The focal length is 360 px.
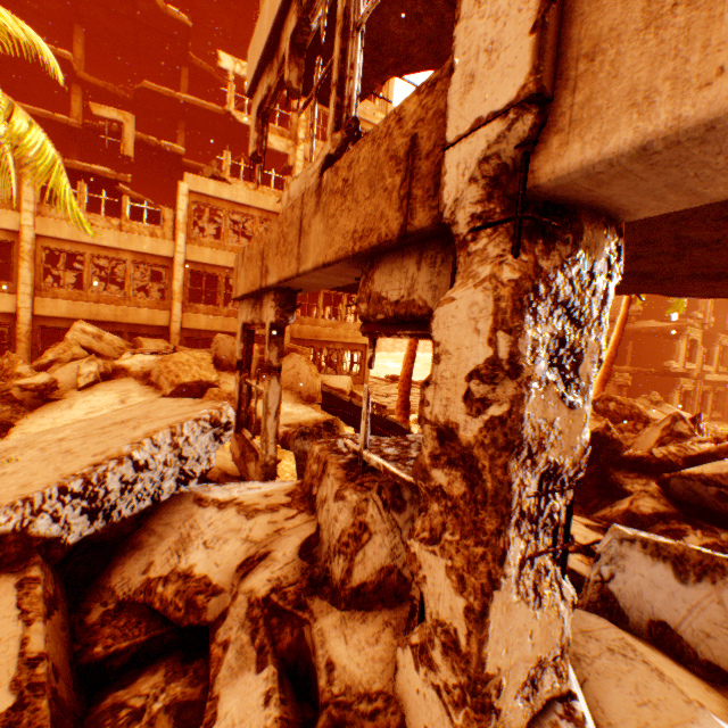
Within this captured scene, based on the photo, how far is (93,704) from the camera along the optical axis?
6.49 feet

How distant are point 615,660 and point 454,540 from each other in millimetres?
1615

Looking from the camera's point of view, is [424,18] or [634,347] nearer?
[424,18]

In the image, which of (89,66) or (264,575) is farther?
(89,66)

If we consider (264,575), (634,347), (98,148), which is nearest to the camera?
(264,575)

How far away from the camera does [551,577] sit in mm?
1314

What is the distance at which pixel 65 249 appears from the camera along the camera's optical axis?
46.3ft

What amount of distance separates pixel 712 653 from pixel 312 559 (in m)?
2.54

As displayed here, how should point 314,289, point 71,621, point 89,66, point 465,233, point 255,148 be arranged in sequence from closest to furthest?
point 465,233 < point 71,621 < point 314,289 < point 255,148 < point 89,66

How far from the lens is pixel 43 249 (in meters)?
13.9

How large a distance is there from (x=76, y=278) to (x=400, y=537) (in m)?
25.1

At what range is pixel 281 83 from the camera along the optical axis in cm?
443

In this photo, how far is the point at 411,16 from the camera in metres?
4.21

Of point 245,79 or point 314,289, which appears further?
point 245,79

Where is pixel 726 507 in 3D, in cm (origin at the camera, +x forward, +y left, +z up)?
(413, -411, -163)

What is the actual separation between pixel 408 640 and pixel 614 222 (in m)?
1.72

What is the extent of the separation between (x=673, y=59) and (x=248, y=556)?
2.84 m

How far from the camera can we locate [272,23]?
4.15m

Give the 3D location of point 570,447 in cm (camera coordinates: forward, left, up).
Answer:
(127, -72, -29)

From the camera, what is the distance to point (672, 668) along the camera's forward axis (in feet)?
6.47

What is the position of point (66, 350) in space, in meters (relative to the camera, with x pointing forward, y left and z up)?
(12.48, 10.20, 0.45)

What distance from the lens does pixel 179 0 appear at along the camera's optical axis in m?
20.5

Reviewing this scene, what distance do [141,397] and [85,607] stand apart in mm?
8861
